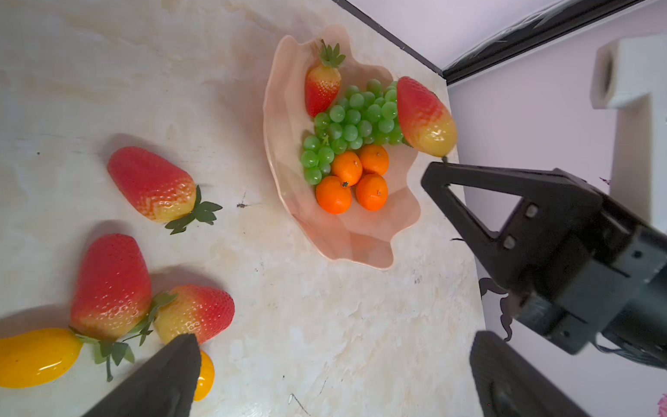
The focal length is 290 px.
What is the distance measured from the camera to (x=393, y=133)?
13.62 inches

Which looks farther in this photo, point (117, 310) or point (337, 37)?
point (337, 37)

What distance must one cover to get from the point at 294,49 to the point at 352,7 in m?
0.294

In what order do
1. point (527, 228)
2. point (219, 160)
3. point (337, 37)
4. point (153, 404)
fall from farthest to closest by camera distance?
point (337, 37), point (219, 160), point (527, 228), point (153, 404)

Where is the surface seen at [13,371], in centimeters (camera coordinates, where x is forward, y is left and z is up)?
(15.2, 16.4, -7.8)

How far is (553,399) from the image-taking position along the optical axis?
67mm

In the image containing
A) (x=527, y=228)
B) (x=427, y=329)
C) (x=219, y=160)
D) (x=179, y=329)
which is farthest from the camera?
(x=427, y=329)

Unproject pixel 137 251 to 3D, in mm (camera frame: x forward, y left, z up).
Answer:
(195, 132, -26)

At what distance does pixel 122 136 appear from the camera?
8.27 inches

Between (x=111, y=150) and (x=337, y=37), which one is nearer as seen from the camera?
(x=111, y=150)

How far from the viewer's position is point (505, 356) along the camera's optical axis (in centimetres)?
8.1

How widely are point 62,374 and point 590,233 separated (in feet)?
0.960

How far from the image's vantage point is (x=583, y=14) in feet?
1.912

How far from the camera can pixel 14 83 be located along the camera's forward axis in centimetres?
17.2

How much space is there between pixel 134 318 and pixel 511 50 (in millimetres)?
847

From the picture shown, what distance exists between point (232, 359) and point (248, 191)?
13.8cm

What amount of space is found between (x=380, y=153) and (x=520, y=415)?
31.8cm

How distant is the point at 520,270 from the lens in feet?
0.553

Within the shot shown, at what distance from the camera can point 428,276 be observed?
0.515 metres

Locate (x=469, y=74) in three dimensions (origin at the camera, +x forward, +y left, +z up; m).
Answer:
(0.740, -0.355, 0.330)

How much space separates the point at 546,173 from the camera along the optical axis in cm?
17.1

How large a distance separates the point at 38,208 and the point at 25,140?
0.132 ft
